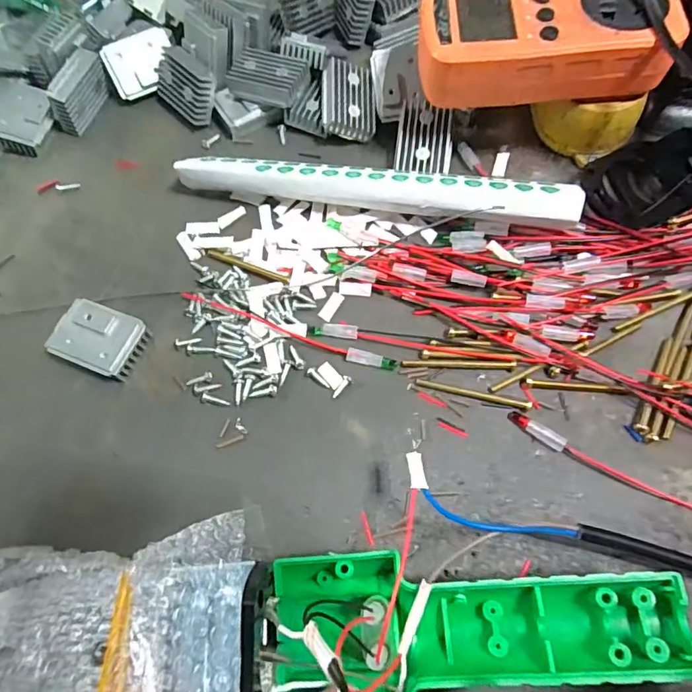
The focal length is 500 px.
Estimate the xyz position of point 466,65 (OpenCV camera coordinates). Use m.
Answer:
(0.060, -0.141, 0.248)

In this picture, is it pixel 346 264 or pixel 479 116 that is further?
pixel 479 116

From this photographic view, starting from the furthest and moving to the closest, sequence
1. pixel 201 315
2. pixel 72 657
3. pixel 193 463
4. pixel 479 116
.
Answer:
1. pixel 479 116
2. pixel 201 315
3. pixel 193 463
4. pixel 72 657

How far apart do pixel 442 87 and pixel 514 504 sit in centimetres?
21.3

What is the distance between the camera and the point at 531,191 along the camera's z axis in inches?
10.16

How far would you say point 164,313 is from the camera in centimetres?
27.8

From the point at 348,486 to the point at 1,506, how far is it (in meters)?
0.169

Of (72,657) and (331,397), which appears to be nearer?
(72,657)

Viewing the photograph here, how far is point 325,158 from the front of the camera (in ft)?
1.053

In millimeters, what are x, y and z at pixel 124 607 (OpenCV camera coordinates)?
(-88, 103, 196)

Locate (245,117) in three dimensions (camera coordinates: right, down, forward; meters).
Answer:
(-0.065, -0.147, 0.319)

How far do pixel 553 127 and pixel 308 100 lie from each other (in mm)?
151

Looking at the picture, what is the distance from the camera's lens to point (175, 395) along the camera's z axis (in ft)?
0.844

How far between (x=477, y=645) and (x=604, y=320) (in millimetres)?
170

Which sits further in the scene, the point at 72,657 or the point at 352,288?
the point at 352,288

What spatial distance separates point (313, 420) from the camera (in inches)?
9.80

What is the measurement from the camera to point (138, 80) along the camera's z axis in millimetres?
334

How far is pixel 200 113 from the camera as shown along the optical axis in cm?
32.1

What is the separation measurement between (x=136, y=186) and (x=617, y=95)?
289 millimetres

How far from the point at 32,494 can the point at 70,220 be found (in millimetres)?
165

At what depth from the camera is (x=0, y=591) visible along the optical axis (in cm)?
20.7

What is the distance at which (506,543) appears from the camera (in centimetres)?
22.1

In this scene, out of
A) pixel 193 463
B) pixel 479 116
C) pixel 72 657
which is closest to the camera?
pixel 72 657
